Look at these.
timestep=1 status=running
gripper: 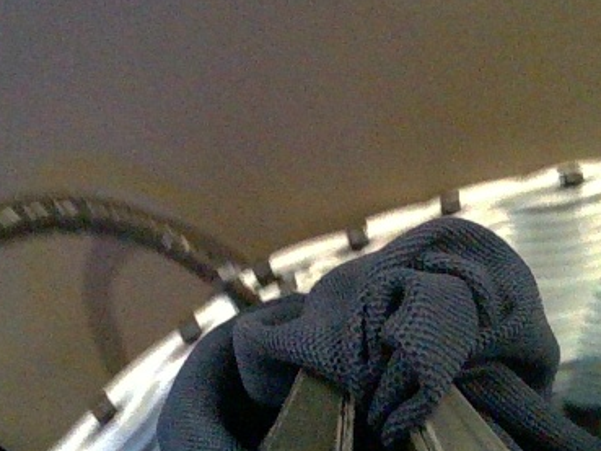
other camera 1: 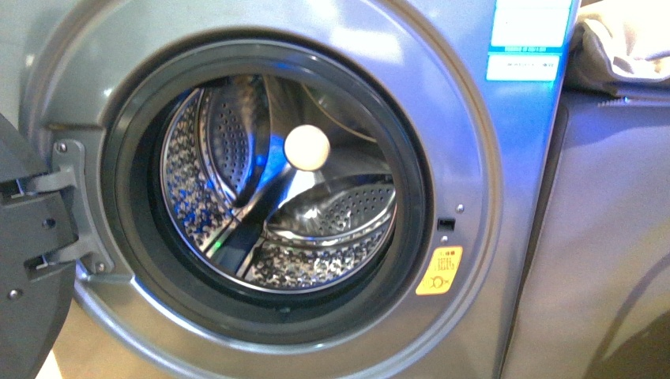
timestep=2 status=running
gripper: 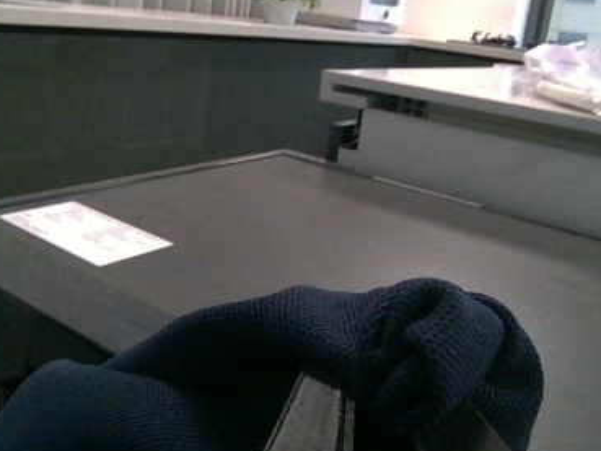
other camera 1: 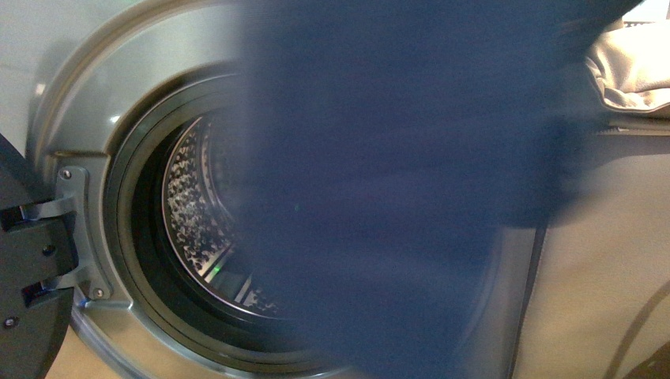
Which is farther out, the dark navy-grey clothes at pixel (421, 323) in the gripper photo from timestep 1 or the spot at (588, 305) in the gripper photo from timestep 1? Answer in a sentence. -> The farther one is the spot at (588, 305) in the gripper photo from timestep 1.
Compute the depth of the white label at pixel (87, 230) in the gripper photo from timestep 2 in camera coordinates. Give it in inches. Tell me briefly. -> About 20.9 inches from the camera.
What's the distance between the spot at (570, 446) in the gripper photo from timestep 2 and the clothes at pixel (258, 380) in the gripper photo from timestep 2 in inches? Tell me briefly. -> roughly 11.7 inches
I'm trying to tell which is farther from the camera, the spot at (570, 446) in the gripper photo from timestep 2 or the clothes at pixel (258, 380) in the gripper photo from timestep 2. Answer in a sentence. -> The spot at (570, 446) in the gripper photo from timestep 2 sits farther back.
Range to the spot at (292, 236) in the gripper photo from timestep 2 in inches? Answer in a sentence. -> The depth is 23.1 inches.
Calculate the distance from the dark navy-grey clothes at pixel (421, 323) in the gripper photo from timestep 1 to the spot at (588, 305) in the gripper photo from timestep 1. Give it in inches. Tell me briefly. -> 8.2 inches
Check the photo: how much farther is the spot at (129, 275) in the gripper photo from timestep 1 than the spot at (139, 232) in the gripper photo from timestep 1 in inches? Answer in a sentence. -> The spot at (129, 275) in the gripper photo from timestep 1 is 2.1 inches farther back.
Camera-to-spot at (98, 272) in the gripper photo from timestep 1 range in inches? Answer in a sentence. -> The spot at (98, 272) in the gripper photo from timestep 1 sits about 10.0 inches away.
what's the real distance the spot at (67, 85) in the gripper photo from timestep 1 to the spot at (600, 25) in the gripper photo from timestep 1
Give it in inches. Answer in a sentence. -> They're about 6.4 inches apart.
